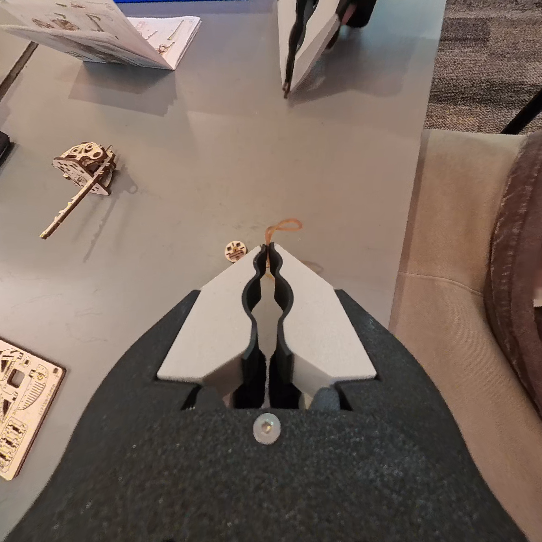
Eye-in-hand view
- Estimate depth: the point at (50, 164). [centimeters]
- The point at (50, 164) lies at roughly 29 centimeters from the camera.
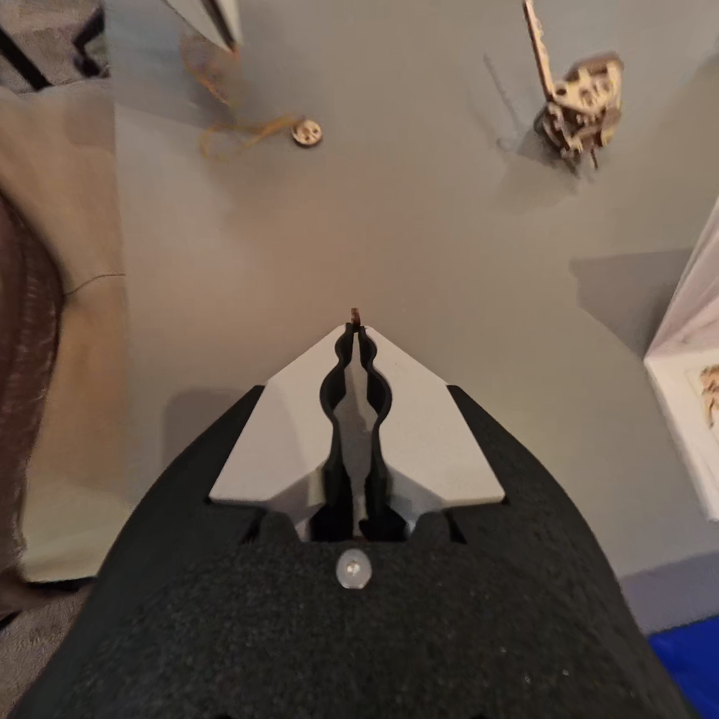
- Estimate depth: the point at (599, 220). [centimeters]
- The point at (599, 220) lies at roughly 21 centimeters from the camera.
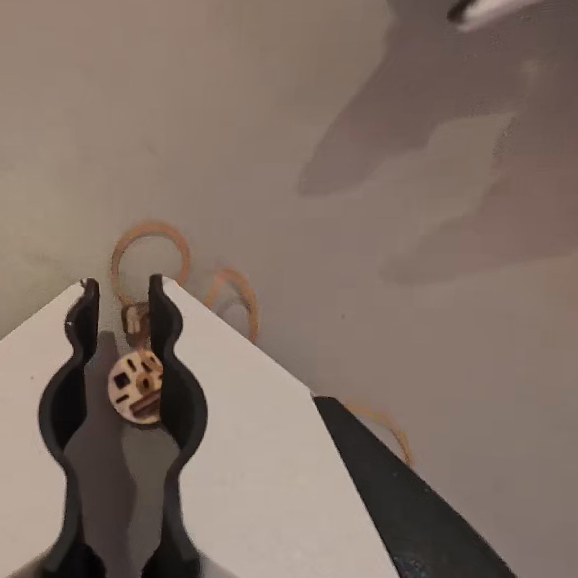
- Estimate depth: the point at (180, 476). [centimeters]
- The point at (180, 476) lies at roughly 8 centimeters from the camera.
